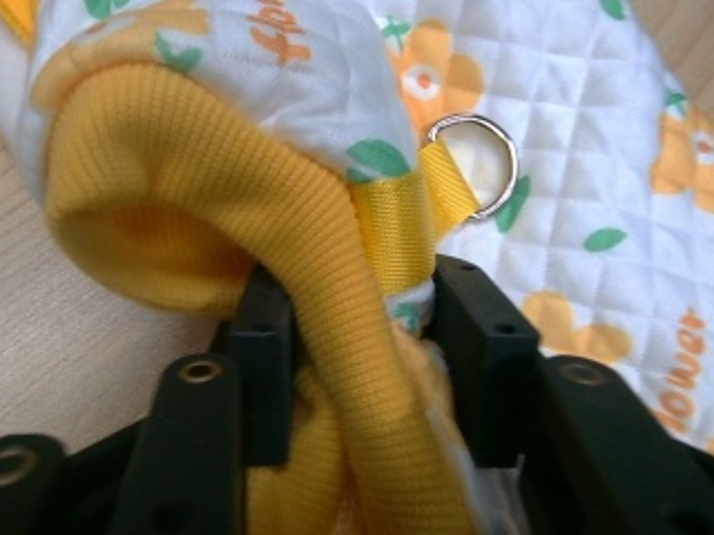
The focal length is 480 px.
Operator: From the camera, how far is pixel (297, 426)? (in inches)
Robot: 3.1 in
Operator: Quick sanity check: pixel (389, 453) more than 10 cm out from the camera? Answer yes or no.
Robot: no
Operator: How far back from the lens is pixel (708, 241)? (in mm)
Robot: 112 mm
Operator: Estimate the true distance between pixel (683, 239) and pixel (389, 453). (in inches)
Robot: 3.3 in
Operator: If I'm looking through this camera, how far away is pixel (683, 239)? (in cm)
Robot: 11.1 cm
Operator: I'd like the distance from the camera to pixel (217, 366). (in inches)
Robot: 2.6 in
